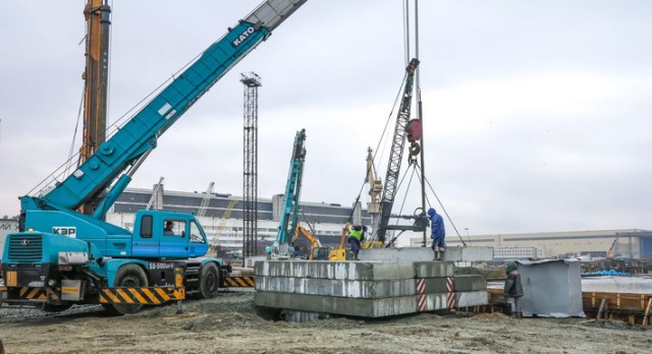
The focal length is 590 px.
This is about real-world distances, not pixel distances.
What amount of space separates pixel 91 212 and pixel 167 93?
3.95m

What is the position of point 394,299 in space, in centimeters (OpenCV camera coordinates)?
(137, 244, 1174)

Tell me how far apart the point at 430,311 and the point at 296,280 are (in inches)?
120

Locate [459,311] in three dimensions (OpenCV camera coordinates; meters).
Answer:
(3.33, 3.35, 14.66)

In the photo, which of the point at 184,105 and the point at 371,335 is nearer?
the point at 371,335

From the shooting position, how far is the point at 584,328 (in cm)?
1122

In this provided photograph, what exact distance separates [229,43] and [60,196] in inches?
246

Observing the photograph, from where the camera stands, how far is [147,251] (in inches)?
600

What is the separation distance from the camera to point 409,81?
127 feet

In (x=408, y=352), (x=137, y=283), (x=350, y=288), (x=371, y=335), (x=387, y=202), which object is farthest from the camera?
(x=387, y=202)

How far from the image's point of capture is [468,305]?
13.6 meters

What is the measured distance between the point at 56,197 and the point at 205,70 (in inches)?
207

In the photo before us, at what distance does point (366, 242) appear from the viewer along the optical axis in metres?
37.5

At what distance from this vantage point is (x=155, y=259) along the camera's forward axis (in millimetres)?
15695

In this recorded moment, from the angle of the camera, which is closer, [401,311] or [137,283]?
[401,311]

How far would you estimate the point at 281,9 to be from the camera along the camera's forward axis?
1766 cm

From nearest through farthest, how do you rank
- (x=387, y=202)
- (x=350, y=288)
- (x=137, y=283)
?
(x=350, y=288) < (x=137, y=283) < (x=387, y=202)

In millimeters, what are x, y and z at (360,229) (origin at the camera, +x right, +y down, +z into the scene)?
(944, 1451, 16328)

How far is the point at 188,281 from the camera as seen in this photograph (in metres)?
16.1

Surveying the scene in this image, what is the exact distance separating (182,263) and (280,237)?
26559 millimetres

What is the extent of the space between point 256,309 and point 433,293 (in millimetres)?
4512

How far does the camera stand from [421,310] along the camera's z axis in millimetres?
12398

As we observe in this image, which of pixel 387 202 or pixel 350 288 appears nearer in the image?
pixel 350 288
